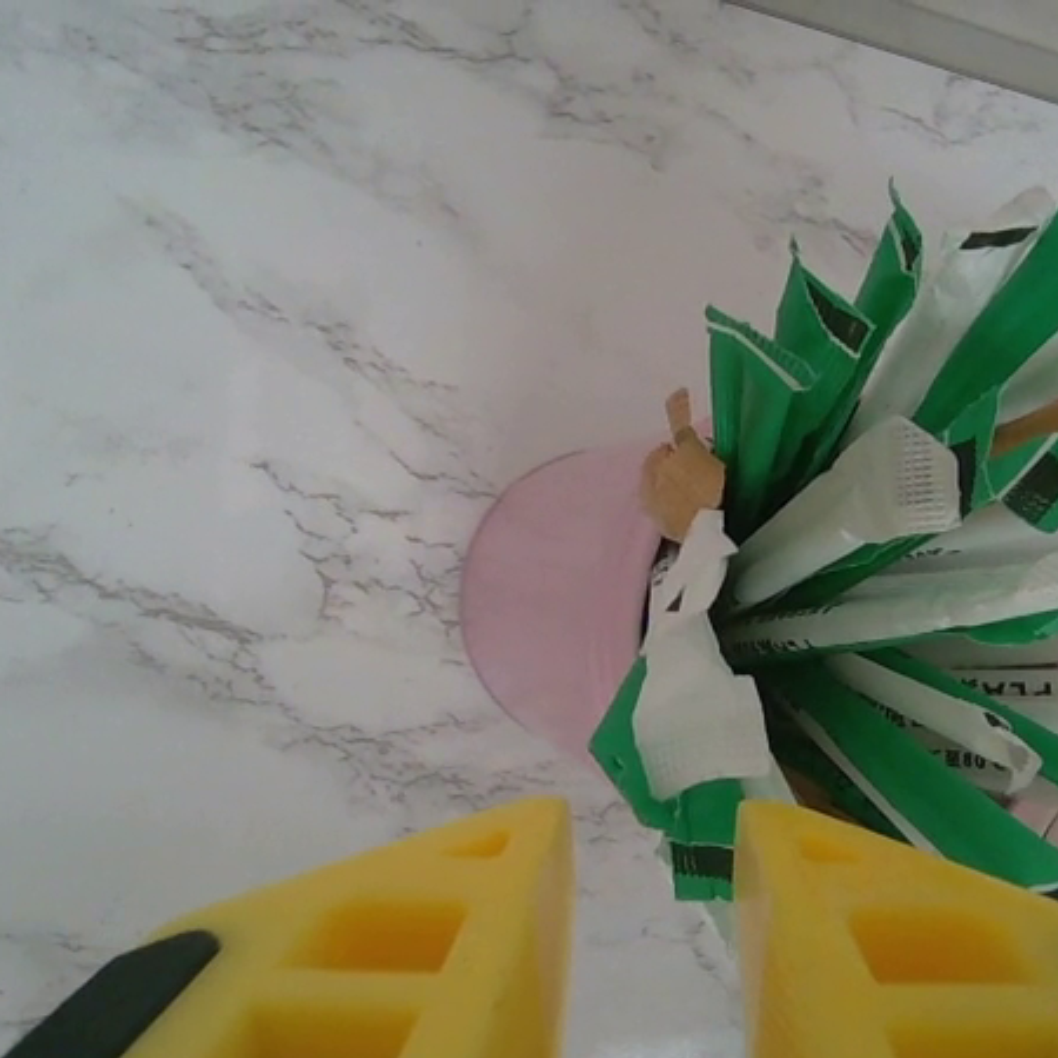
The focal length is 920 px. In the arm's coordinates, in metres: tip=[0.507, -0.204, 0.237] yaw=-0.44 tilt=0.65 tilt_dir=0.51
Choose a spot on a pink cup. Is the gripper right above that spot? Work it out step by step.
Pink cup: at (546, 600)
Where the gripper would land: (388, 653)
Offset right in the image ≈ 0.026 m
Offset up in the image ≈ 0.021 m
Image right, in the arm's axes = (cos(yaw), sin(yaw)) = (cos(-0.44), sin(-0.44)) = (0.905, -0.426)
Image up, in the arm's axes = (-sin(yaw), cos(yaw)) = (0.426, 0.905)
Move = offset right × image right + offset up × image up = 0.026 × (0.905, -0.426) + 0.021 × (0.426, 0.905) = (0.032, 0.008) m
Goal = tip + move = (0.507, -0.204) + (0.032, 0.008) = (0.539, -0.196) m
Length of the move = √(0.032² + 0.008²) = 0.033 m
Lined up (within 0.02 m)? 0.033 ≥ 0.02, so no
